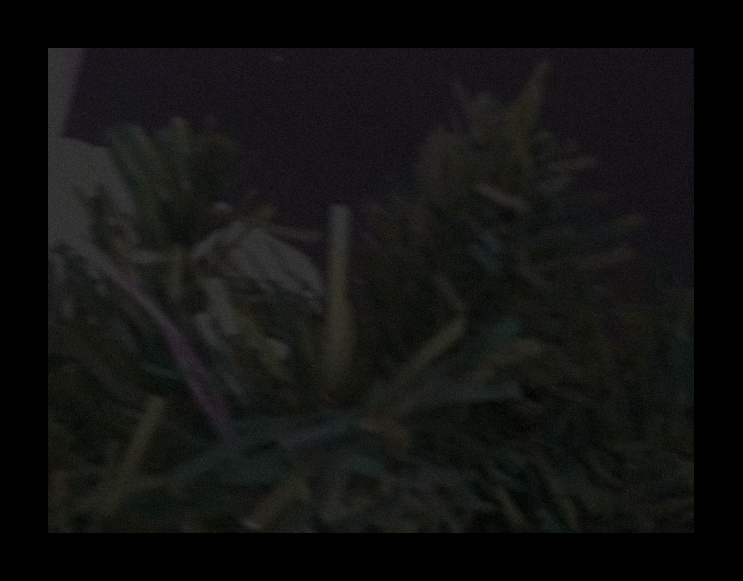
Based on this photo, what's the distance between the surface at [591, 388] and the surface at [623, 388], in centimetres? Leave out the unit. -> 0.7
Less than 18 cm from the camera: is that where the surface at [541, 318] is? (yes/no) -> Yes
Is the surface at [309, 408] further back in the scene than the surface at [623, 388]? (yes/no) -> No
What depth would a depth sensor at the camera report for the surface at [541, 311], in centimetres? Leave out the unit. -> 14.2
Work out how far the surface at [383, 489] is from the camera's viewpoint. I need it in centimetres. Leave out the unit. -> 10.7
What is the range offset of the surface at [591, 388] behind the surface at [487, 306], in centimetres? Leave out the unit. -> 2.5
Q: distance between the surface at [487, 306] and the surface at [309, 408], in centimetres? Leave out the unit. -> 3.6
